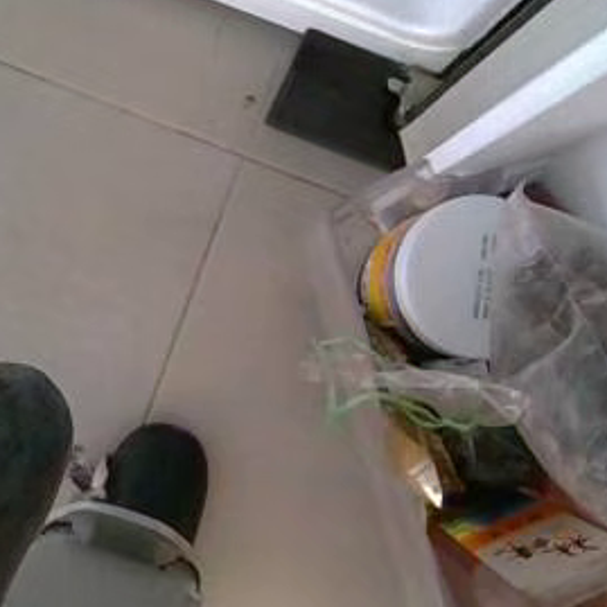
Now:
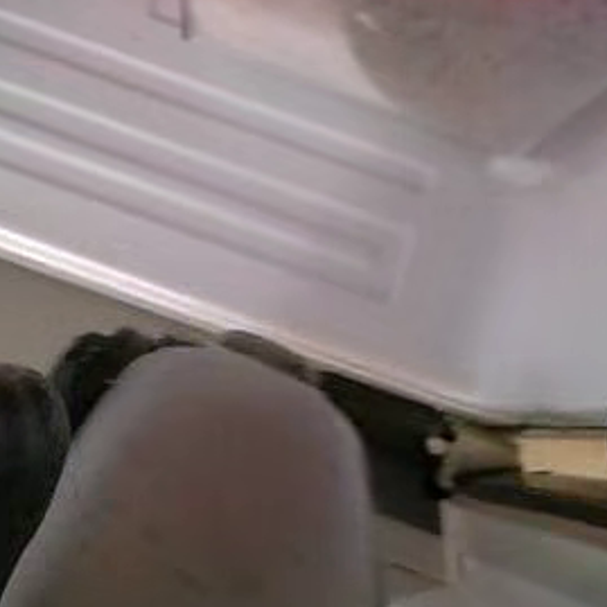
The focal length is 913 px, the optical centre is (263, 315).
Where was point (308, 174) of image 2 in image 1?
out of view
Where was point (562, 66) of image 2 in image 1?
out of view
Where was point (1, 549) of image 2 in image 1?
on the gripper
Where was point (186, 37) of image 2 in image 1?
out of view
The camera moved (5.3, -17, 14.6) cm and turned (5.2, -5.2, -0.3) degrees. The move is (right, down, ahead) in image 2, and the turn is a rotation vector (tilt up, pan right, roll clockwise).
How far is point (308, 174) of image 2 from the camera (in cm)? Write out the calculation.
Match in image 1: out of view, so can't triangulate
Estimated depth ≈ 43.6 cm
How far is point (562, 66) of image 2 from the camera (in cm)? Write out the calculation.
Match in image 1: out of view, so can't triangulate
Estimated depth ≈ 34.5 cm
